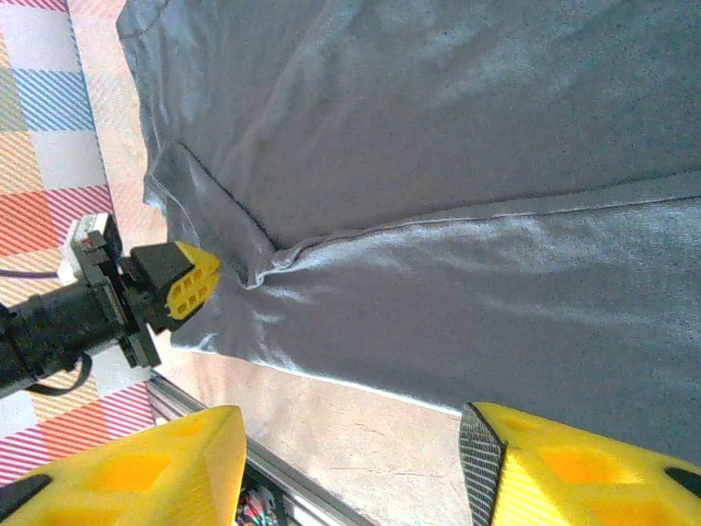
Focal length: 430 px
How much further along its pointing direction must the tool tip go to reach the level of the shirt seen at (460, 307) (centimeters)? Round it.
14 centimeters
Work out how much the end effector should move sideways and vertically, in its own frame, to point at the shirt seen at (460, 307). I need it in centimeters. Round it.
right 6 centimeters, down 6 centimeters
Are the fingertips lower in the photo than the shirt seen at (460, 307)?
yes
